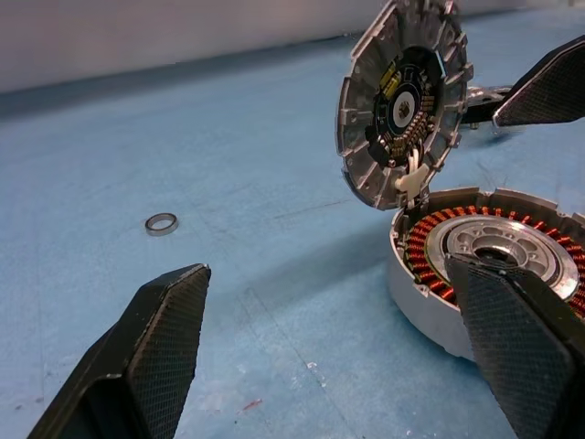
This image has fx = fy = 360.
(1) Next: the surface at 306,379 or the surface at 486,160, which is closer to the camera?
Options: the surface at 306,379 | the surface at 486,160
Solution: the surface at 306,379
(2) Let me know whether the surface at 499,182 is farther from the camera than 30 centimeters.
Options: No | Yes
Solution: No
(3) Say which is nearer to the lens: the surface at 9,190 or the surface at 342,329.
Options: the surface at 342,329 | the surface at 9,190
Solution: the surface at 342,329
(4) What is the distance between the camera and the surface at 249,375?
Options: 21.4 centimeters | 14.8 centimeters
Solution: 14.8 centimeters
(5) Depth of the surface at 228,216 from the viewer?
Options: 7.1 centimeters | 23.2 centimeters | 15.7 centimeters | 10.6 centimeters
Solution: 23.2 centimeters
